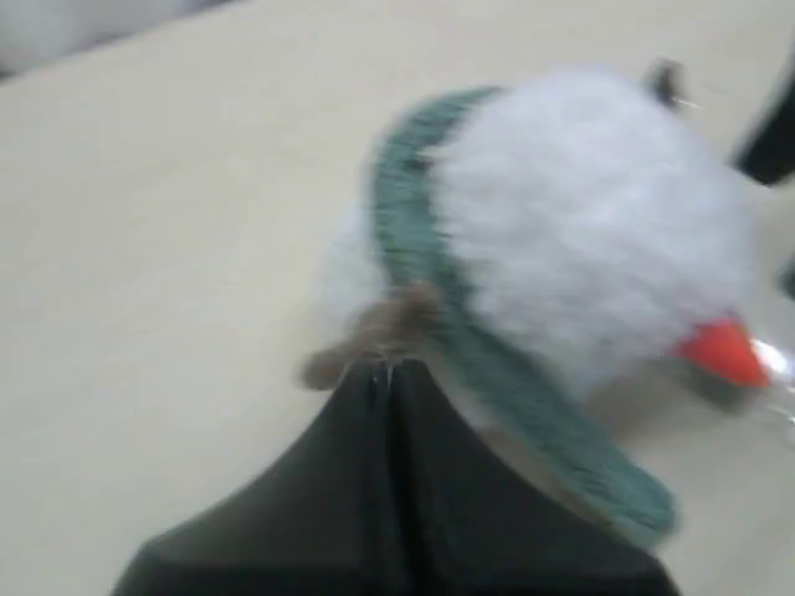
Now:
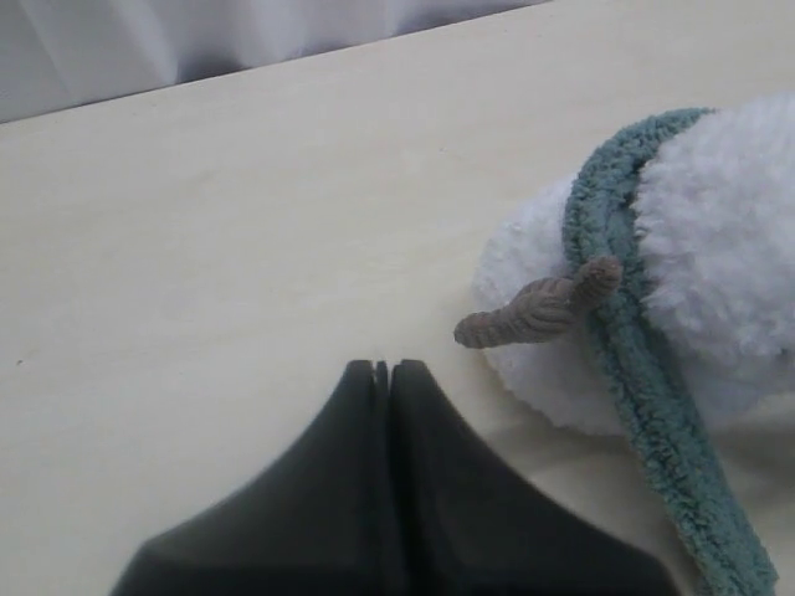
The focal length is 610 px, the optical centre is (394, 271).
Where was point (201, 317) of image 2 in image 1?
[45, 374]
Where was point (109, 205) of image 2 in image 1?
out of view
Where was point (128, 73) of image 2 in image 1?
out of view
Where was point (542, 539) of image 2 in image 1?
on the gripper
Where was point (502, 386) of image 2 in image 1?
hidden
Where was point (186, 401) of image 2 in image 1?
[38, 474]
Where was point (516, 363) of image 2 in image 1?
hidden
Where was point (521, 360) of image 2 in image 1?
hidden
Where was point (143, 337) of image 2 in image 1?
out of view
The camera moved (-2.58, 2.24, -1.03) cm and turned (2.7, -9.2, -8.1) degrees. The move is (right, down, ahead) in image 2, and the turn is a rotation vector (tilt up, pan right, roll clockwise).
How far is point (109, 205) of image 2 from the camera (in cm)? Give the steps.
In image 1: out of view, so can't triangulate
Depth ≈ 45.5 cm
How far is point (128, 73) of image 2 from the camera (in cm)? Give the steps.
In image 1: out of view, so can't triangulate
Depth ≈ 48.5 cm
